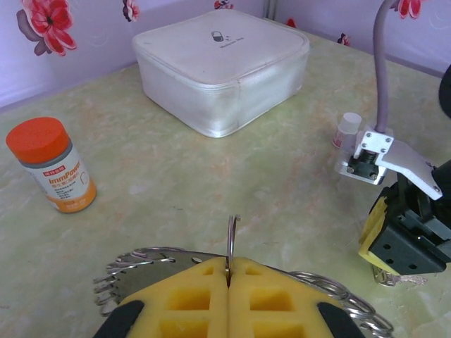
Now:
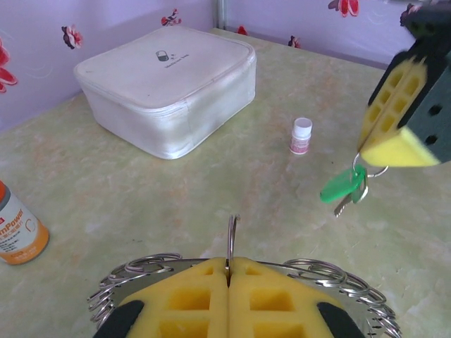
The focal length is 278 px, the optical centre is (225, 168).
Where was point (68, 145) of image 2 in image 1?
[117, 112]
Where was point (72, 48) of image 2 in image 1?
[129, 20]
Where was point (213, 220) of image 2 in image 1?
[252, 200]
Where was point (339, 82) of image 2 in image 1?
[388, 85]
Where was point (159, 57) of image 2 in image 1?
[214, 37]
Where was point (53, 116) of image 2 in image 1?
[104, 84]
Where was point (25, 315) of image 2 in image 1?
[72, 258]
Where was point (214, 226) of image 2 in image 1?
[253, 205]
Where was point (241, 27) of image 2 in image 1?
[290, 20]
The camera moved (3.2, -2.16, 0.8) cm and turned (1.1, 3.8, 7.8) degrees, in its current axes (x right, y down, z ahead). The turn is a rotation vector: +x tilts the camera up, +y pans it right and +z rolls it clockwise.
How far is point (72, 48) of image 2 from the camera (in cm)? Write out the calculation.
Match in image 1: (129, 20)
Lens distortion: small
Corrected for the turn = (129, 20) rotated by (-1.1, -3.8, -7.8) degrees = (90, 39)
Shift in x = 90 - 72 = 18 px
Pixels from centre = 90 - 225 = -135 px
Depth = (focal length * move right - pixels from centre * move ahead) / shift = (278 * 3.2 - (-135) * 0.8) / 18 = (889.6 - (-108)) / 18 = 997.6 / 18 = 55.4 cm
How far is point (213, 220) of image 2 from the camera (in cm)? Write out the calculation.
Match in image 1: (252, 200)
Lens distortion: small
Corrected for the turn = (252, 200) rotated by (-1.1, -3.8, -7.8) degrees = (238, 203)
Shift in x = 238 - 213 = 25 px
Pixels from centre = 238 - 225 = 13 px
Depth = (focal length * move right - pixels from centre * move ahead) / shift = (278 * 3.2 - 13 * 0.8) / 25 = (889.6 - 10.4) / 25 = 879.2 / 25 = 35.2 cm
